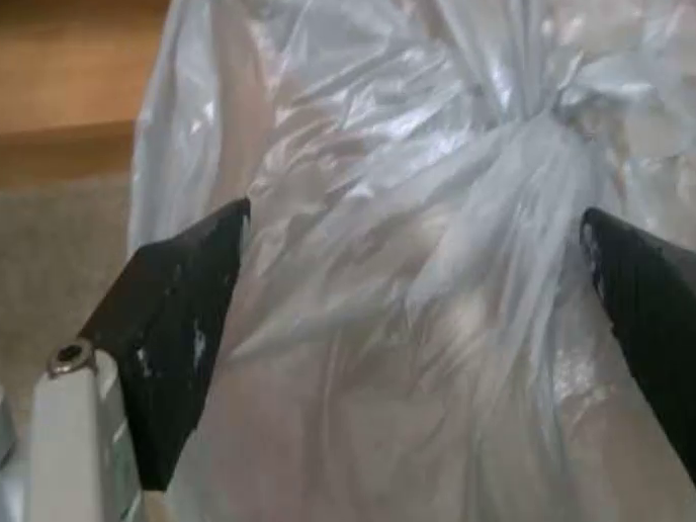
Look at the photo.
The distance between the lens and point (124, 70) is 39.9 cm.
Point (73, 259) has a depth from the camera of 41.2 cm.
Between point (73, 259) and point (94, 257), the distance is 1.6 cm.
